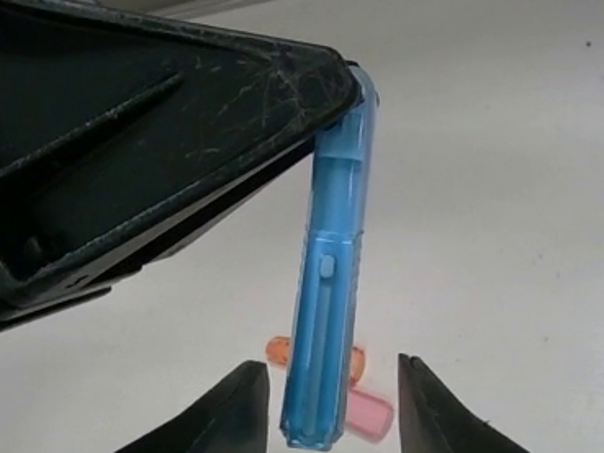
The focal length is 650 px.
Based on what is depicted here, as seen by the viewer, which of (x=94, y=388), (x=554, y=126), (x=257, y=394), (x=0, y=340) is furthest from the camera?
(x=0, y=340)

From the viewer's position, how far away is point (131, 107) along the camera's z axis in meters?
0.14

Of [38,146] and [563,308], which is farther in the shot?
[563,308]

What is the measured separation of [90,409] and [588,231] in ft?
1.48

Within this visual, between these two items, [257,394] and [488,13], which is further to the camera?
[488,13]

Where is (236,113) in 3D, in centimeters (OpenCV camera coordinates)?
(-1.3, -2.3, 13.6)

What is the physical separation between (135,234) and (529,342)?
1.078ft

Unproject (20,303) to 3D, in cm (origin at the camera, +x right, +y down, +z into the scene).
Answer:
(-5.6, 1.6, 13.4)

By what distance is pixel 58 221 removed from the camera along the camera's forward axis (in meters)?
0.14

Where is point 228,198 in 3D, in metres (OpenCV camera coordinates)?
(-0.018, -0.007, 0.168)

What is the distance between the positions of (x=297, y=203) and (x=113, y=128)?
0.43 meters

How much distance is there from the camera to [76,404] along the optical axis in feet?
1.98

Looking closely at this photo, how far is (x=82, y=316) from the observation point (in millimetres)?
653

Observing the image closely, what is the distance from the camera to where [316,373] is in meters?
0.14

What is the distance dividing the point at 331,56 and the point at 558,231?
33.8 centimetres

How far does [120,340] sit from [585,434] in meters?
0.42

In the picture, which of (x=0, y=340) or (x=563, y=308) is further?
(x=0, y=340)

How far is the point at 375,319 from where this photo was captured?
0.47 m

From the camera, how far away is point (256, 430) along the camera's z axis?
129 mm

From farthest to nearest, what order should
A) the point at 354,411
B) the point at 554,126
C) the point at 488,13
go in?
1. the point at 488,13
2. the point at 554,126
3. the point at 354,411

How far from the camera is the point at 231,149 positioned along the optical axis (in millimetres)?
136

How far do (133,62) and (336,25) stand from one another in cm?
53.2

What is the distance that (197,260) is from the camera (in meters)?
0.60
